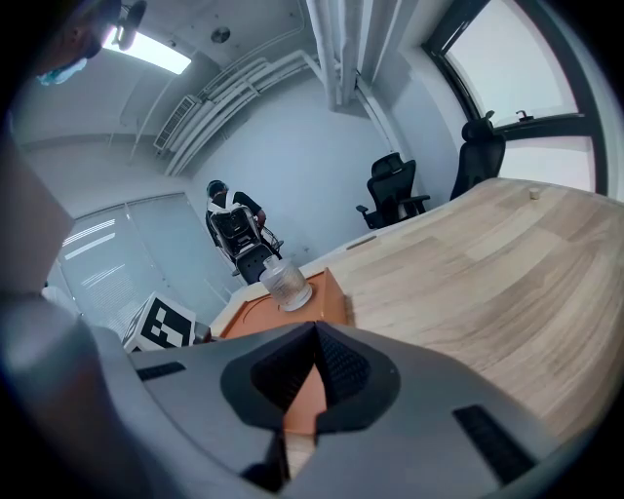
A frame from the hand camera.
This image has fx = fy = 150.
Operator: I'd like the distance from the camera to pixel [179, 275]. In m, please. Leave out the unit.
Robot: 1.589
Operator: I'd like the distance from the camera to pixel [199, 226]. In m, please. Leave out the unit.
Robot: 2.112
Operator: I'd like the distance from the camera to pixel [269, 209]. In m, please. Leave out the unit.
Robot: 2.195
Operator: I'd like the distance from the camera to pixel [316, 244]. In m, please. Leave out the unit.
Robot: 2.299
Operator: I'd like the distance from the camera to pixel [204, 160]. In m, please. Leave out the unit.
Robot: 2.028
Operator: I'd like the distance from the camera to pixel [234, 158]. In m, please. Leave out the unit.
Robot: 1.974
